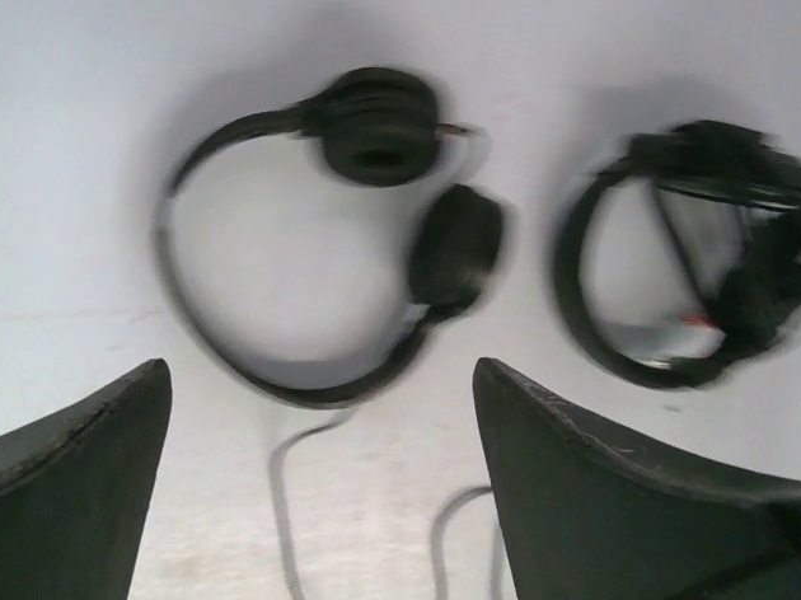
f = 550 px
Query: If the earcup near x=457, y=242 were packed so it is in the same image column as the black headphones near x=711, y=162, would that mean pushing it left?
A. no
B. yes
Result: A
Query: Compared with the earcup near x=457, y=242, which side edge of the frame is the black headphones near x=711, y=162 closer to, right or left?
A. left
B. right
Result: B
